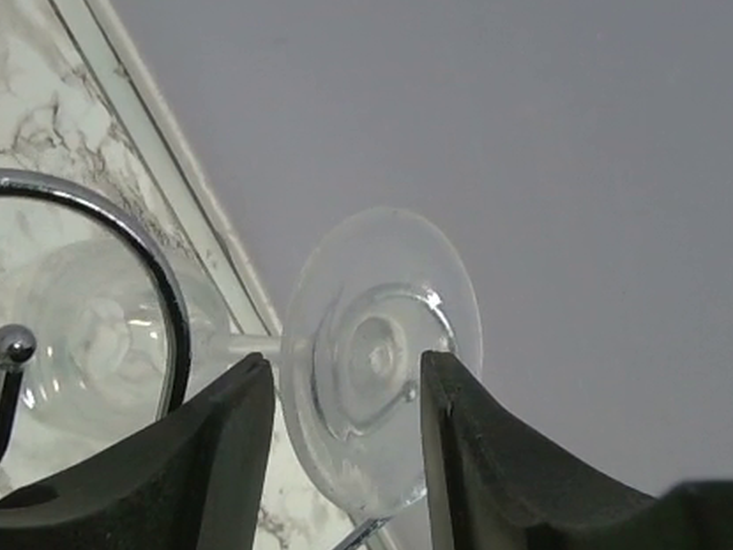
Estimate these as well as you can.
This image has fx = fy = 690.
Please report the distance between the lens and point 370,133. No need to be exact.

approximately 433mm

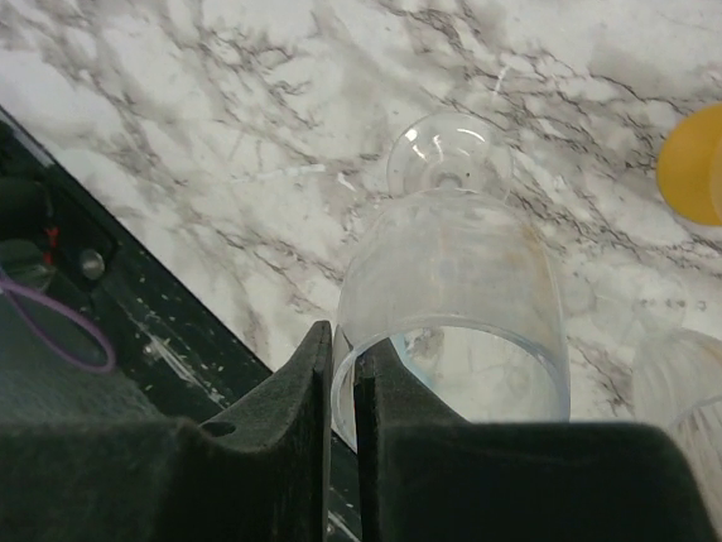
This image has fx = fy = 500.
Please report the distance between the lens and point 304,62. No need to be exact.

approximately 377mm

